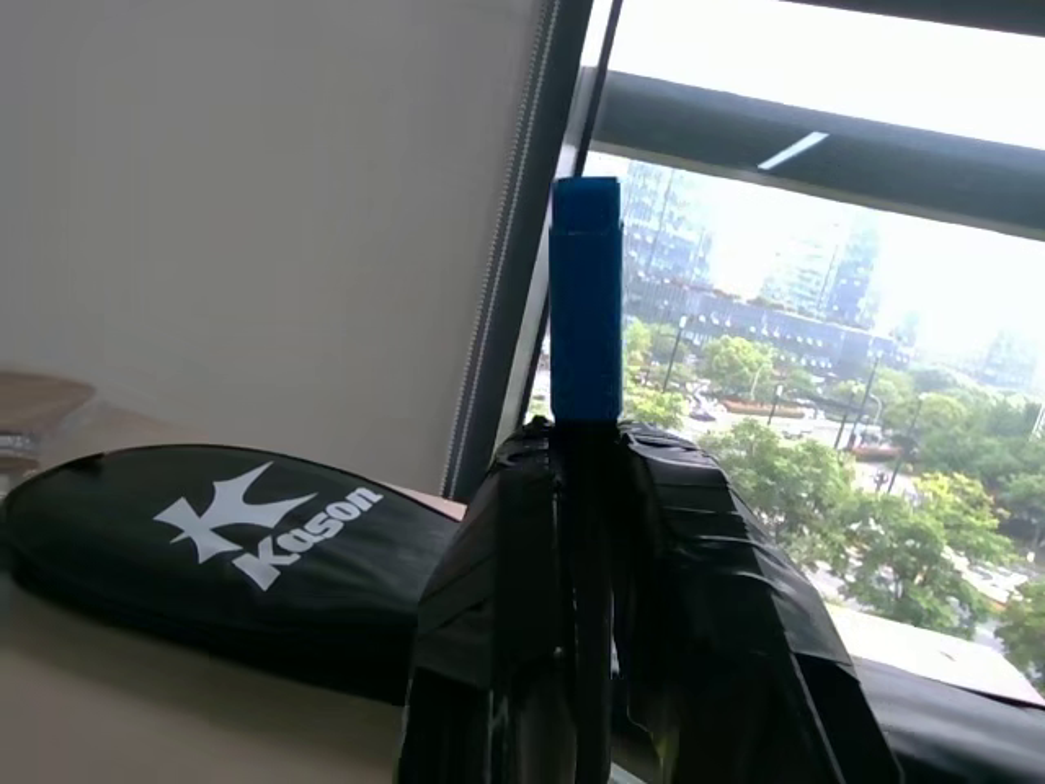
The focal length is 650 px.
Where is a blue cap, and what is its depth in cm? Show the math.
Pixel: (586, 301)
Edge pixels: (585, 178), (585, 422)
Span in pixels = 422 − 178 = 244 px
Physical span ≈ 3.4 cm
Depth = focal length × physical span / span in pixels = 650 × 3.4 / 244 = 9.1 cm
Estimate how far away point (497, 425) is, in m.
0.78
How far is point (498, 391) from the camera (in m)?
0.77
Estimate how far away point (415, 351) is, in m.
0.76
